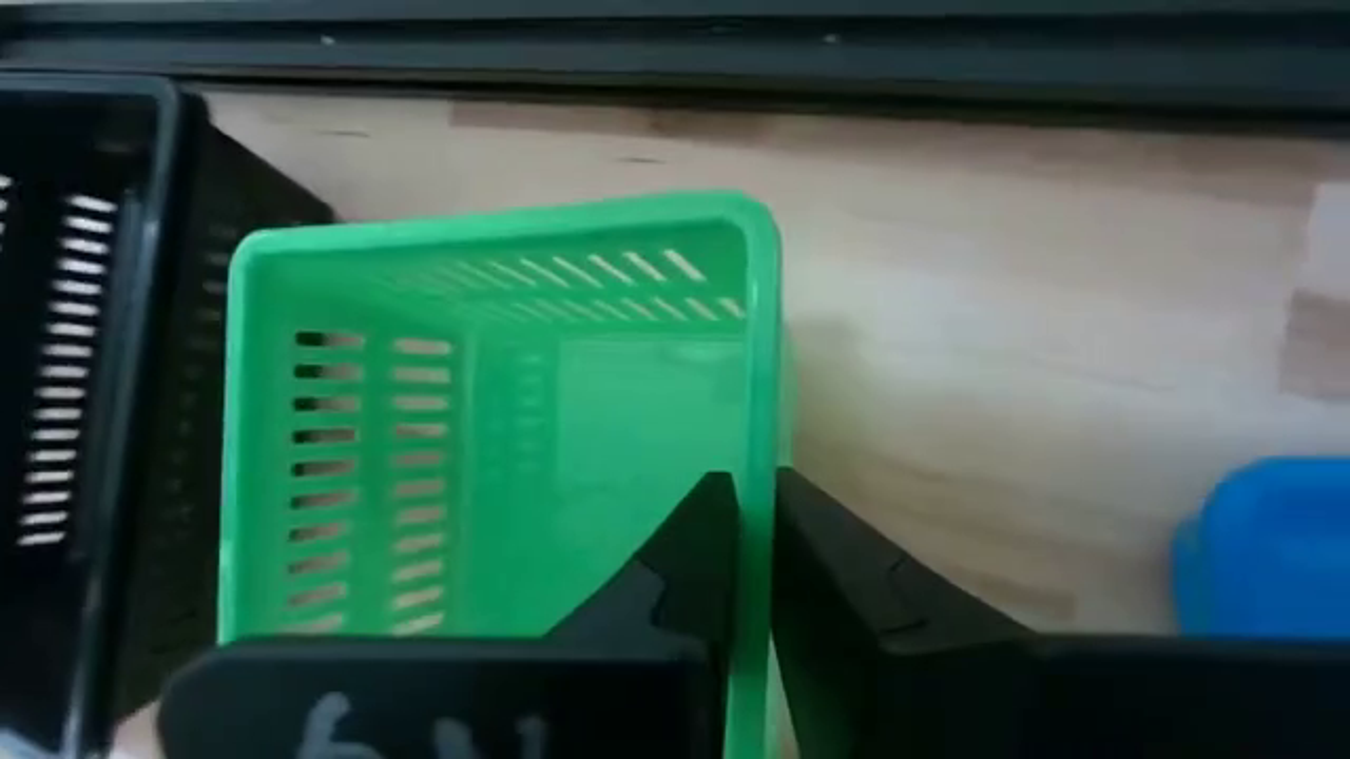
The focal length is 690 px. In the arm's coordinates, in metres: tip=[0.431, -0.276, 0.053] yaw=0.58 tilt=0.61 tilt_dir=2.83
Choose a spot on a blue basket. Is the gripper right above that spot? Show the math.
Blue basket: at (1266, 551)
Where the gripper would land: (816, 483)
Gap right in the picture ~ 0.079 m
Gap up in the picture ~ -0.010 m
Picture right, in the arm's axes = (cos(yaw), sin(yaw)) = (cos(0.58), sin(0.58)) = (0.836, 0.548)
Picture up, in the arm's axes = (-sin(yaw), cos(yaw)) = (-0.548, 0.836)
Move = gap right * picture right + gap up * picture up = 0.079 * (0.836, 0.548) + (-0.010) * (-0.548, 0.836) = (0.072, 0.035) m
Target = tip + move = (0.431, -0.276) + (0.072, 0.035) = (0.503, -0.241) m
Length of the move = sqrt(0.072**2 + 0.035**2) = 0.080 m
Lined up (within 0.02 m)? 0.080 >= 0.02, so no
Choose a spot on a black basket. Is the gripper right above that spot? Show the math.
Black basket: at (87, 380)
Where the gripper would land: (816, 483)
Gap right in the picture ~ -0.233 m
Gap up in the picture ~ 0.028 m
Picture right, in the arm's axes = (cos(yaw), sin(yaw)) = (cos(0.58), sin(0.58)) = (0.836, 0.548)
Picture up, in the arm's axes = (-sin(yaw), cos(yaw)) = (-0.548, 0.836)
Move = gap right * picture right + gap up * picture up = -0.233 * (0.836, 0.548) + 0.028 * (-0.548, 0.836) = (-0.210, -0.104) m
Target = tip + move = (0.431, -0.276) + (-0.210, -0.104) = (0.221, -0.380) m
Length of the move = sqrt((-0.210)**2 + (-0.104)**2) = 0.234 m
Lined up (within 0.02 m)? 0.234 >= 0.02, so no
